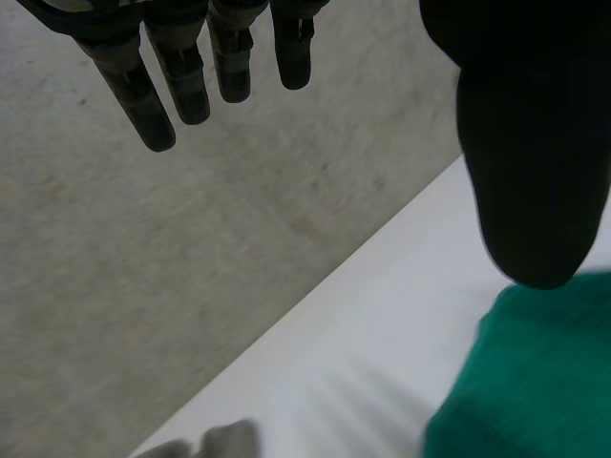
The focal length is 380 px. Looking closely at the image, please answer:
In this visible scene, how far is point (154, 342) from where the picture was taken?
624 millimetres

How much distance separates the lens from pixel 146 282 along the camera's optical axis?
2.036ft

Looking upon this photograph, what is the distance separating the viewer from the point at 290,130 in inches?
27.63

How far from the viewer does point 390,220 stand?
2.487ft

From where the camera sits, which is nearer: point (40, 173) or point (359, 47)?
point (40, 173)

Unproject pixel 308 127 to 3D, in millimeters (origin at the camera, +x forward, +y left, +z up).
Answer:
(714, -5, 200)

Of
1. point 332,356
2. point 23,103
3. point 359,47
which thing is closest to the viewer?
point 332,356

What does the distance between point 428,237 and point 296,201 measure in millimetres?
255

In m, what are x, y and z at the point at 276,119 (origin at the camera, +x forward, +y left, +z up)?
(0.693, 0.056, 0.208)

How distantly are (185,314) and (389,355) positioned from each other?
39.1 centimetres

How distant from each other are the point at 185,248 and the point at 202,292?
8.2cm

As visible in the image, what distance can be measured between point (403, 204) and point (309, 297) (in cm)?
27.8

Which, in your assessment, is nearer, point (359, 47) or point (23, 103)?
point (23, 103)

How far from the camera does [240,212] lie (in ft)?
2.201

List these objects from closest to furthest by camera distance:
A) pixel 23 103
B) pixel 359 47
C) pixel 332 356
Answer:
pixel 332 356, pixel 23 103, pixel 359 47

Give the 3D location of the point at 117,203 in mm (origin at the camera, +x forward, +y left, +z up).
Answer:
(608, 307, 47)

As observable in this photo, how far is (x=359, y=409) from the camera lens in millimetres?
341

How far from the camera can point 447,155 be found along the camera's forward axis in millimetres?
815

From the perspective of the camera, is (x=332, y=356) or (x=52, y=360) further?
(x=52, y=360)

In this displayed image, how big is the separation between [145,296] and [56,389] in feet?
0.622

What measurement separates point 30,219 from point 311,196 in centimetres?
46.0

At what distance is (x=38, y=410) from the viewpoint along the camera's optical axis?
1.872 feet

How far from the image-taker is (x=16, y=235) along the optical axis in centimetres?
56.3
